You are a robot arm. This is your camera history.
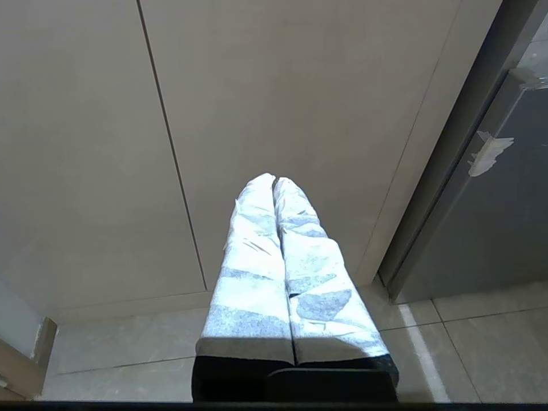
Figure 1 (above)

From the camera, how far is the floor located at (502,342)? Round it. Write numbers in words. one hundred fifteen centimetres
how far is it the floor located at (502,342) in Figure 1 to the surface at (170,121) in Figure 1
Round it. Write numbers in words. one hundred thirteen centimetres
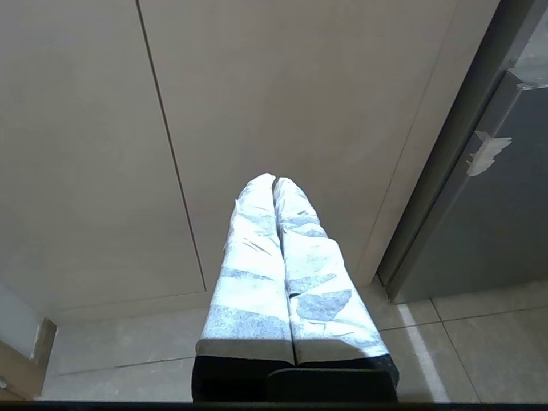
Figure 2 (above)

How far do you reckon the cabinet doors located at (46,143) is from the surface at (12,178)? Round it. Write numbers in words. thirteen centimetres
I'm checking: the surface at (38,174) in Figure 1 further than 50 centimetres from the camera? yes
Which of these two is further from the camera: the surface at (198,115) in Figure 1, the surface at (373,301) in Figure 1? the surface at (373,301) in Figure 1
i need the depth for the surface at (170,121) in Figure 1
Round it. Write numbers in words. sixty-four centimetres
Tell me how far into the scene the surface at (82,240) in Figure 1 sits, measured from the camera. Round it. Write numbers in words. eighty-six centimetres
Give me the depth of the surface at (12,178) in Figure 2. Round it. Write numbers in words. sixty-eight centimetres
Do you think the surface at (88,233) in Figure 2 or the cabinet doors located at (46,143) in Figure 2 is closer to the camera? the cabinet doors located at (46,143) in Figure 2
